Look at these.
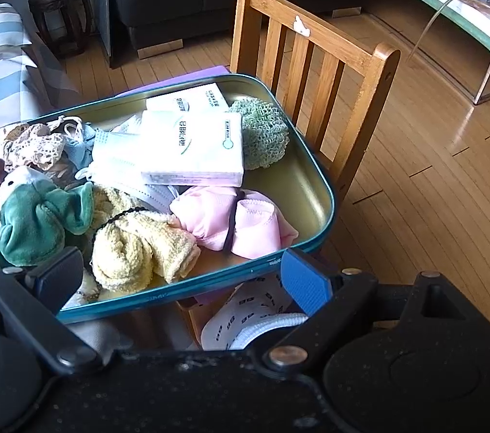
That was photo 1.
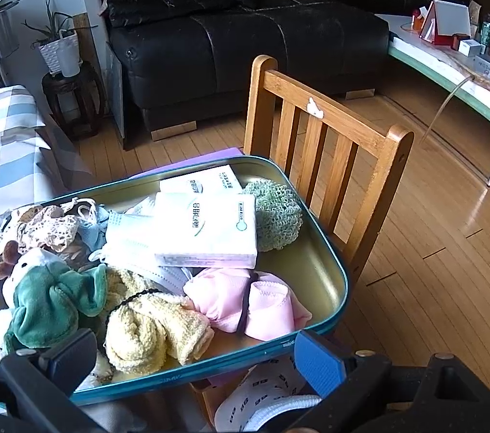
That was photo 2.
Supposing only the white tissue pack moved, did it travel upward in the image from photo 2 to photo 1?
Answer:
Yes.
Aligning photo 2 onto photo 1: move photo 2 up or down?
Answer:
Up.
